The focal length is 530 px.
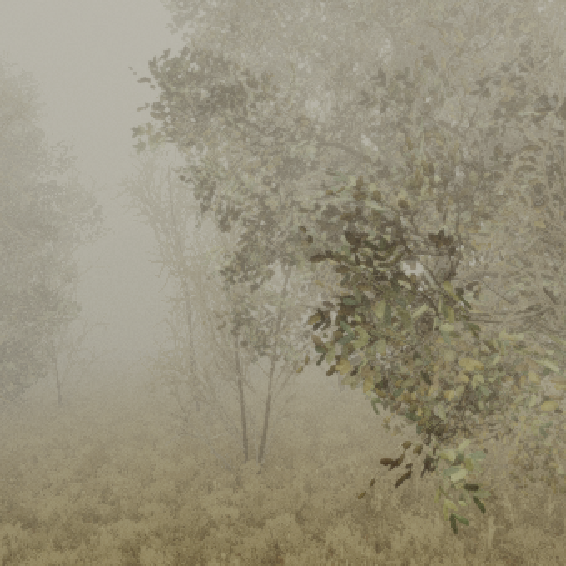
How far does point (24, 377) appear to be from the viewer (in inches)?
853

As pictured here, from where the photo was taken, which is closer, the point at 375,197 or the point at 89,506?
the point at 375,197

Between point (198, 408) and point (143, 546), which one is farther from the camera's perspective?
point (198, 408)

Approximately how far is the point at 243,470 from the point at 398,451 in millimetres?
3500

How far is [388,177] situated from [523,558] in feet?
17.4

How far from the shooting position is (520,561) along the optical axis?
707cm

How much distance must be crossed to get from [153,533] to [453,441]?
489 centimetres

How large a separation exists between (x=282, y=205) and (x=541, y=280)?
4.25 meters

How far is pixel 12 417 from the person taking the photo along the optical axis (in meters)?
20.6

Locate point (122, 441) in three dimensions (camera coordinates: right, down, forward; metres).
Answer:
(-4.59, 4.51, 15.12)

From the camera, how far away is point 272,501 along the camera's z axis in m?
9.34

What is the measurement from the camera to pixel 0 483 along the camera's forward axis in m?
11.2

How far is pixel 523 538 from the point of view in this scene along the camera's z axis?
7.24 metres

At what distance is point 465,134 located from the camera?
7.84 meters

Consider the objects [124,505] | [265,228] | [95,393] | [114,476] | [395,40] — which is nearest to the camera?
[265,228]

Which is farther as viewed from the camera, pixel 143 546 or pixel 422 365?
pixel 143 546

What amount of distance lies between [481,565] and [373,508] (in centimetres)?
211

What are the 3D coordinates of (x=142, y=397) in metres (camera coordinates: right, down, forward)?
(-6.09, 4.89, 22.91)

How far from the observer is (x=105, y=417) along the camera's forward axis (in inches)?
713

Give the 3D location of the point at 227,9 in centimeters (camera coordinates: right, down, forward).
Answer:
(-127, -617, 1190)

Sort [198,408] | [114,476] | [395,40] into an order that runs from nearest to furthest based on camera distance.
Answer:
[395,40] < [114,476] < [198,408]

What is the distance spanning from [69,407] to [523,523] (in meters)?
19.1

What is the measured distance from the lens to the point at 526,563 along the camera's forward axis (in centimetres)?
704
